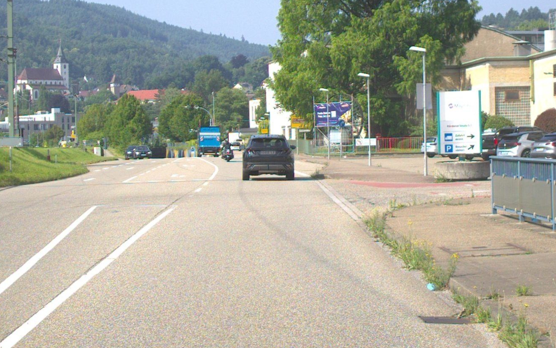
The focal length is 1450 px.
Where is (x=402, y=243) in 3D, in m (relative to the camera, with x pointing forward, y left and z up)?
(20.64, -1.78, -0.98)

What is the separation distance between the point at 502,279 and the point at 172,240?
8.19 metres

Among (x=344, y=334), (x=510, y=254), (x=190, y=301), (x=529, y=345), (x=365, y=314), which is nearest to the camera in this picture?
(x=529, y=345)

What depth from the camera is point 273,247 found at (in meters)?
21.0

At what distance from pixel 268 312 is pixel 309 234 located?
10.7 metres

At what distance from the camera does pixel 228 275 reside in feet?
55.0

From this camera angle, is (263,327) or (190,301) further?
(190,301)

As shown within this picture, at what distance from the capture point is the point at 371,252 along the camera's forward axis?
20202 mm

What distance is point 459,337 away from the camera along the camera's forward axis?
1159cm

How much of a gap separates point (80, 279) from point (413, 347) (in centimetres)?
592

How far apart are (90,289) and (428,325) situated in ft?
13.5

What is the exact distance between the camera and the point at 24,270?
56.7 feet

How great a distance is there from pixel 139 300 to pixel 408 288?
312 cm

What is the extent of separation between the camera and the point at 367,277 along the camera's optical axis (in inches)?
663

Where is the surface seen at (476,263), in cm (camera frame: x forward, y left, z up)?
(1700, -232, -104)

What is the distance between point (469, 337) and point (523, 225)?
39.1ft

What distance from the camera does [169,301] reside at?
555 inches

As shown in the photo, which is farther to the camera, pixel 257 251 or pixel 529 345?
pixel 257 251

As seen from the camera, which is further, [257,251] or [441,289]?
[257,251]

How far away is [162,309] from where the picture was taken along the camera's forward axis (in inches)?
524

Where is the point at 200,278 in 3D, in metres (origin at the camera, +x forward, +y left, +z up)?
(16.40, 0.88, -1.17)

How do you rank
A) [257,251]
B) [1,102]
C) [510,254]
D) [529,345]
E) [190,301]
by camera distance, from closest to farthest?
[529,345]
[190,301]
[510,254]
[257,251]
[1,102]

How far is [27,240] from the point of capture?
22.1 metres
